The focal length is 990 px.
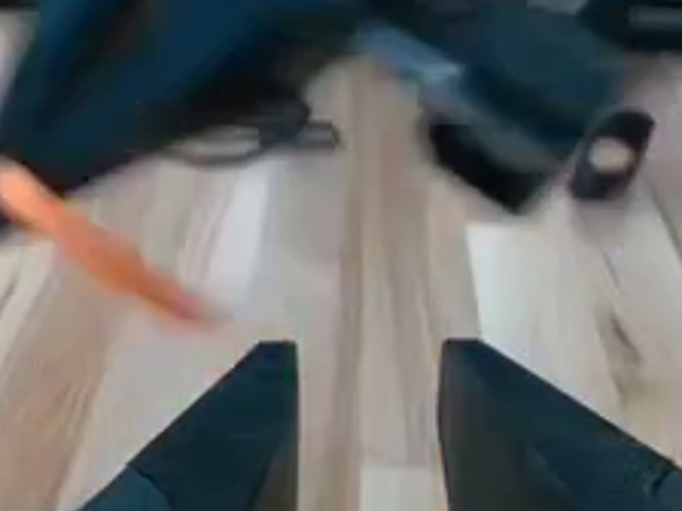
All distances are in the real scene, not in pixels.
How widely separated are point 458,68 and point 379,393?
16.4cm

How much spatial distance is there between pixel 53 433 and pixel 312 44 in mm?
176

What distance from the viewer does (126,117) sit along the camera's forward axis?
18.6cm

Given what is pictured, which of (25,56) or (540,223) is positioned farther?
(540,223)

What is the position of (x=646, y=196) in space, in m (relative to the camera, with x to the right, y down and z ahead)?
(0.140, -0.028, 0.460)

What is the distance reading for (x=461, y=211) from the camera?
43.6cm

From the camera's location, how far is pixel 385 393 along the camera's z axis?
1.108ft

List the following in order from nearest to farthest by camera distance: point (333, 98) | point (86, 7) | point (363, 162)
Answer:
1. point (86, 7)
2. point (363, 162)
3. point (333, 98)

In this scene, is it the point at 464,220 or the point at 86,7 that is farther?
the point at 464,220

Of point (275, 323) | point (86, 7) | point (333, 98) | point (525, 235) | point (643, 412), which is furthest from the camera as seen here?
point (333, 98)

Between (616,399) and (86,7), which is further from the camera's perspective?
(616,399)

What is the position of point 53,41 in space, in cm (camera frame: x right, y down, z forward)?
(-5.6, -4.1, 18.6)

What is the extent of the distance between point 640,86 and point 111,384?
362 mm

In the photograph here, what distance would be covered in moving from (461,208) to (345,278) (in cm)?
7.6

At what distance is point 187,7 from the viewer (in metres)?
0.187

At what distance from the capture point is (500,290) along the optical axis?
1.283 feet

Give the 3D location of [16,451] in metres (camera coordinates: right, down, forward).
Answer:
(-0.100, 0.060, 0.302)

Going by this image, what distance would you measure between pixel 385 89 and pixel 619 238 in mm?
163

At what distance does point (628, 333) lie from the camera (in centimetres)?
37.5

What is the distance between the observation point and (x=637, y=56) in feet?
1.939

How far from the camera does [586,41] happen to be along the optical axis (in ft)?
0.610

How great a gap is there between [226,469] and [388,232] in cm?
34.7

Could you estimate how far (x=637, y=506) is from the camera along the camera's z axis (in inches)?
2.75
